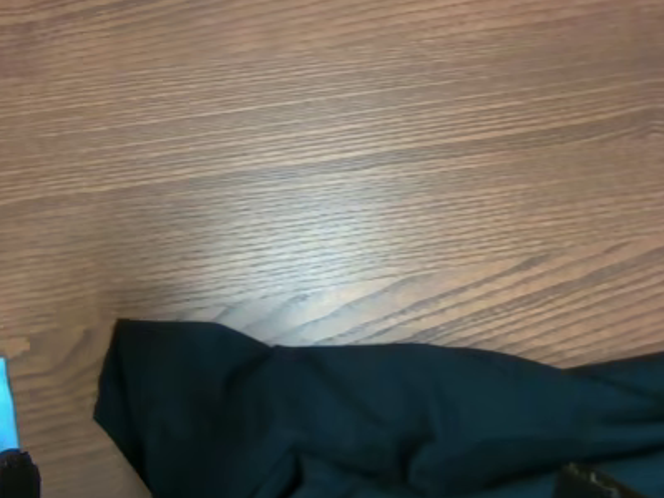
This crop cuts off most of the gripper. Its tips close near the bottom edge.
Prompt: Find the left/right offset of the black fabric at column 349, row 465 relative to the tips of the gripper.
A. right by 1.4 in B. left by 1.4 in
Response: A.

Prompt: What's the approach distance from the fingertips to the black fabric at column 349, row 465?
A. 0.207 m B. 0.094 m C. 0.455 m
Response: A.

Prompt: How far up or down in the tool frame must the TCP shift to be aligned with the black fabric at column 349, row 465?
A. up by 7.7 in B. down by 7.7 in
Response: B.

